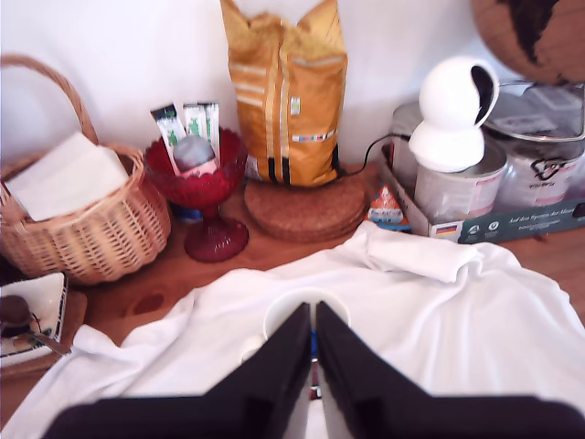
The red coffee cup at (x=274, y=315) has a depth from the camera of 0.409 m.
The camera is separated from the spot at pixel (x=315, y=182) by 0.612 m.
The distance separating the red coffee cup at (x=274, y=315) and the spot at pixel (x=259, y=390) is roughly 0.336 m.
